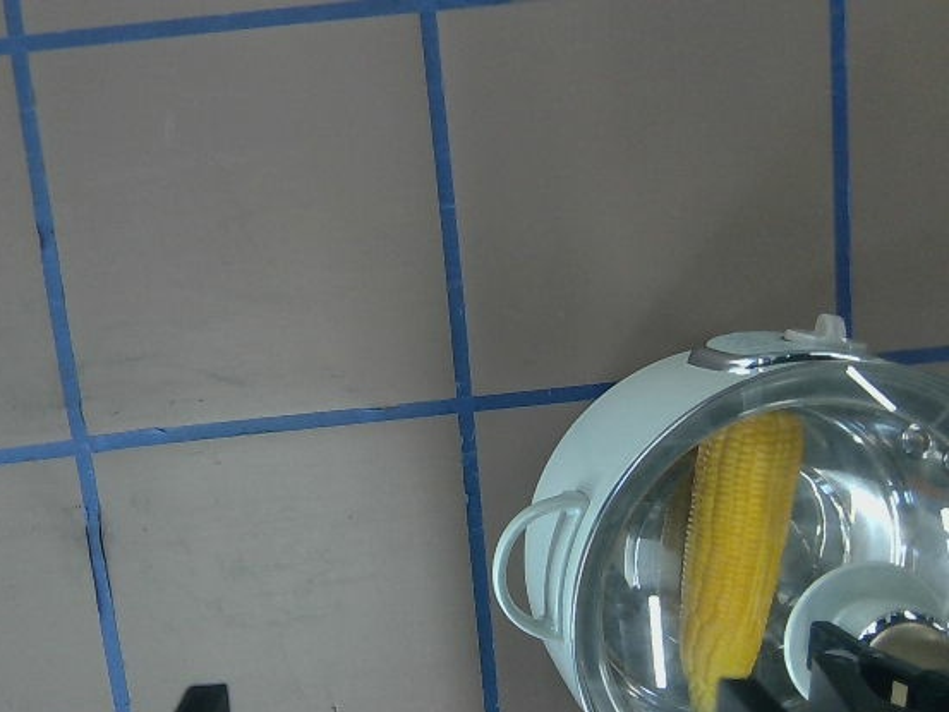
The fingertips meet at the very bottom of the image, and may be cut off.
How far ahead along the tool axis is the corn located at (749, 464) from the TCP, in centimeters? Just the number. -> 25.1
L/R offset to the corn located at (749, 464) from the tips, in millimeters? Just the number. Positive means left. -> -165
